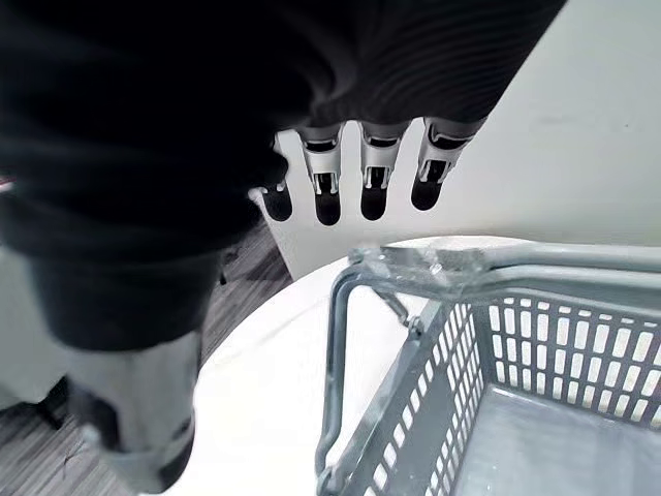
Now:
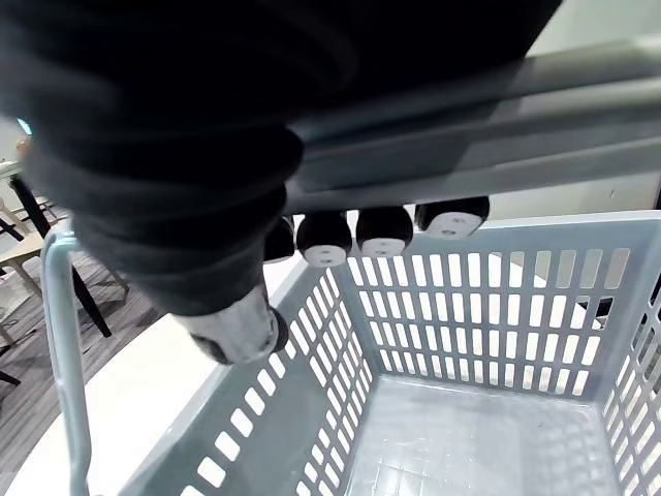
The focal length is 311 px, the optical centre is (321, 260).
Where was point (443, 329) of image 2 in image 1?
[578, 361]
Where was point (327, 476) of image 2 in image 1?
[446, 471]
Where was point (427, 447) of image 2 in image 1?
[539, 467]
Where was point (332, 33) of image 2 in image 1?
on the gripper
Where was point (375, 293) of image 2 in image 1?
[511, 315]
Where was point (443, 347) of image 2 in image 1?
[574, 378]
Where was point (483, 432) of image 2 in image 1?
[602, 466]
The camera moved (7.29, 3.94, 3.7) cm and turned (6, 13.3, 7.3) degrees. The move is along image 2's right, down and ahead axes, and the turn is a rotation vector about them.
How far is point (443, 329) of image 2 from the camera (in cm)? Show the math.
Match in image 1: (578, 361)
Lens distortion: small
With the camera's turn undone = (578, 361) rotated by (-6, -13.3, -7.3) degrees = (491, 354)
Parallax in x = 491 − 443 = 48 px
Pixels from centre = 491 − 321 = 170 px
Depth = (focal length × move right − pixels from centre × move ahead) ÷ parallax = (311 × 7.29 − 170 × 3.7) ÷ 48 = (2267.19 − 629) ÷ 48 = 1638.19 ÷ 48 = 34.1 cm
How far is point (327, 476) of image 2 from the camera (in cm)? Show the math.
Match in image 1: (446, 471)
Lens distortion: small
With the camera's turn undone = (446, 471) rotated by (-6, -13.3, -7.3) degrees = (401, 490)
Parallax in x = 401 − 327 = 74 px
Pixels from centre = 401 − 321 = 80 px
Depth = (focal length × move right − pixels from centre × move ahead) ÷ parallax = (311 × 7.29 − 80 × 3.7) ÷ 74 = (2267.19 − 296) ÷ 74 = 1971.19 ÷ 74 = 26.6 cm
